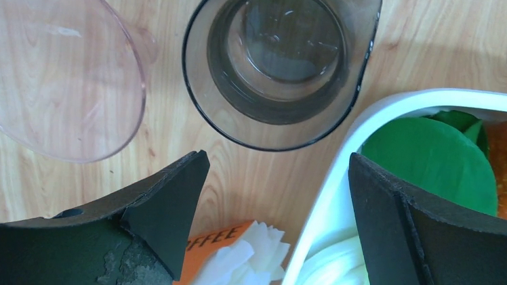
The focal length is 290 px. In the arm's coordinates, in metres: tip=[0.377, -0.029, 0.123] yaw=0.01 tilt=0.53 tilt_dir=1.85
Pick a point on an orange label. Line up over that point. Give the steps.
Orange label: pixel (203, 244)
Spot straight below the gripper: (295, 97)
Gap right in the image ≈ -0.086 m
Gap up in the image ≈ -0.153 m
Image right, in the arm's axes = (cos(yaw), sin(yaw)) = (cos(0.01), sin(0.01)) = (1.000, 0.010)
Image up, in the arm's axes = (-sin(yaw), cos(yaw)) = (-0.010, 1.000)
Move = gap right * image right + gap up * image up = -0.086 * (1.000, 0.010) + (-0.153) * (-0.010, 1.000) = (-0.084, -0.154) m
Target = tip + move = (0.377, -0.029) + (-0.084, -0.154) = (0.293, -0.183) m
Distance to move = sqrt((-0.084)^2 + (-0.154)^2) = 0.175 m
Lined up already (within 0.02 m)? 0.175 >= 0.02, so no
